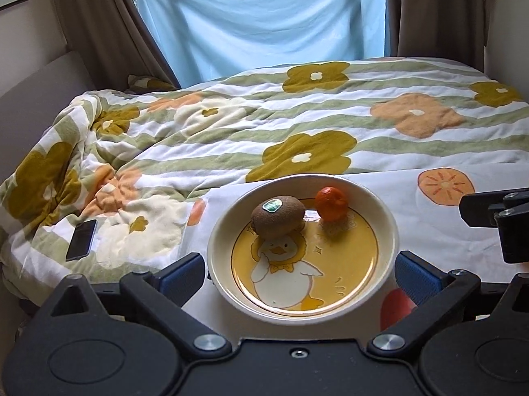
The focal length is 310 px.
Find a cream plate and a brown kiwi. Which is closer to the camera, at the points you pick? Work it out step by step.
Cream plate: pixel (231, 294), depth ~ 26.2 cm
Brown kiwi: pixel (278, 217), depth ~ 31.9 cm
Compare the depths: 26.2 < 31.9
Closer to the camera: cream plate
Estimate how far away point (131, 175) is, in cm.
83.6
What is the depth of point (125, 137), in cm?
94.5
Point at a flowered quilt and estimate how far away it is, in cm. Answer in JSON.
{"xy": [325, 116], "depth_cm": 90.9}
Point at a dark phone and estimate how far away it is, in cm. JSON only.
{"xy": [81, 240], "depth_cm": 63.0}
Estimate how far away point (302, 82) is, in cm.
113.1
